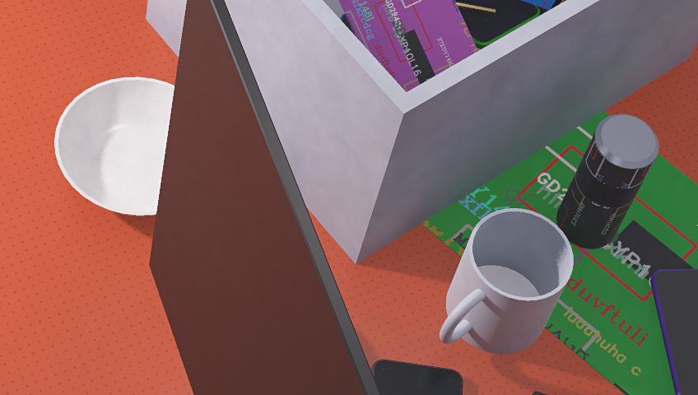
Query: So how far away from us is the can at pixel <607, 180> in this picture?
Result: 1.55 m
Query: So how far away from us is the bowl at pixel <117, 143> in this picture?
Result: 1.62 m
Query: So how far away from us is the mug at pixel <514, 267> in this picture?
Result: 1.61 m
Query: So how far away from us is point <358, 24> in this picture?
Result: 1.62 m
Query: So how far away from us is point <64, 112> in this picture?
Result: 1.59 m
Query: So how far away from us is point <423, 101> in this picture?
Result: 1.42 m
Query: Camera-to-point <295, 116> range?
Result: 1.56 m
